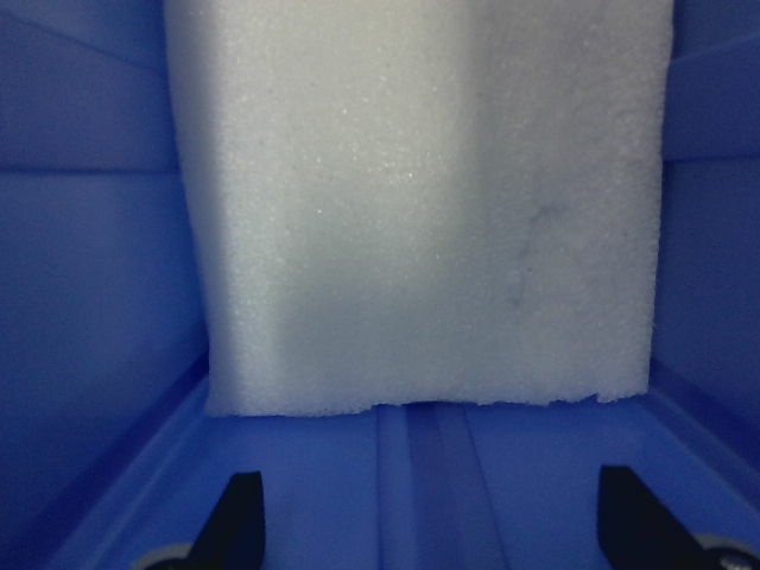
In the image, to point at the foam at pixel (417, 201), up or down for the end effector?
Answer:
To be aimed dead at the foam at pixel (417, 201), I should move in my camera view up.
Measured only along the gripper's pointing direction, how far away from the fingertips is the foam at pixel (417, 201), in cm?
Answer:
Along the tool axis, the foam at pixel (417, 201) sits beyond the tool tip by 3.9 cm.
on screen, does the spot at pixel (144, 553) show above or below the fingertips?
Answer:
The spot at pixel (144, 553) appears below the fingertips in the photo.
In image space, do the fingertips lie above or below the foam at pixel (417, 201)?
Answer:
The fingertips appear below the foam at pixel (417, 201) in the shot.
